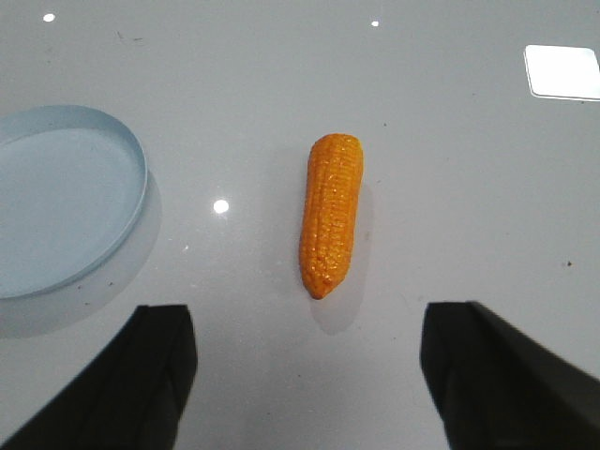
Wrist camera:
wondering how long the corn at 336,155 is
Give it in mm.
129 millimeters

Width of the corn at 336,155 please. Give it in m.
0.037 meters

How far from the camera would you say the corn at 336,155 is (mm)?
351 millimeters

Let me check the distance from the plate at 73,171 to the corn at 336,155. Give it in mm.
232 millimeters

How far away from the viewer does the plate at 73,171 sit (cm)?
40.6 centimeters

